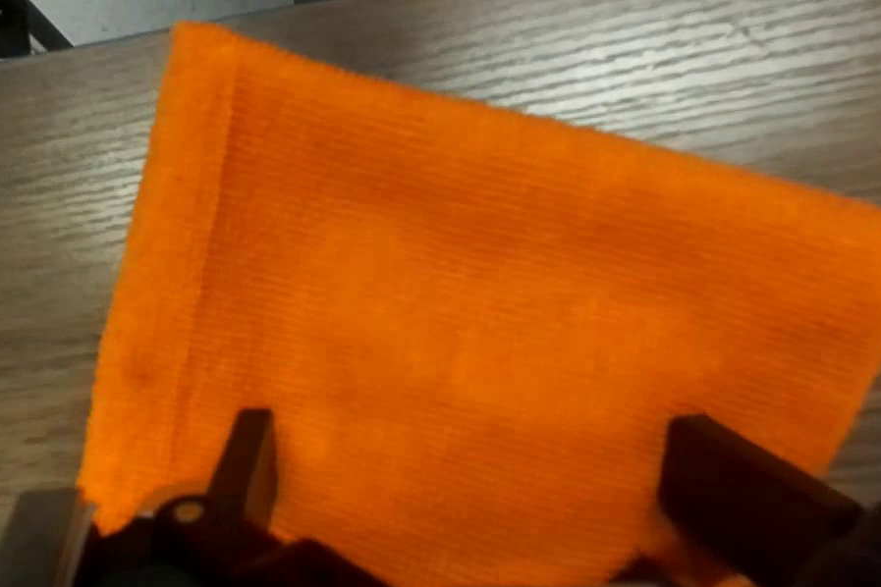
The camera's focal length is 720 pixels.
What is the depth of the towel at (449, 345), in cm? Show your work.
Actual size ~ 16.2 cm
Edge pixels: (121, 269), (843, 438)
Size in the image = sqrt((843 - 121)**2 + (438 - 269)**2) = 742 px
Distance = focal length * actual size / size in the image = 720 * 16.2 / 742 = 15.7 cm
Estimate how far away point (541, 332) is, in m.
0.16
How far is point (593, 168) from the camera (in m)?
0.15
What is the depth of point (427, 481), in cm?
16.4
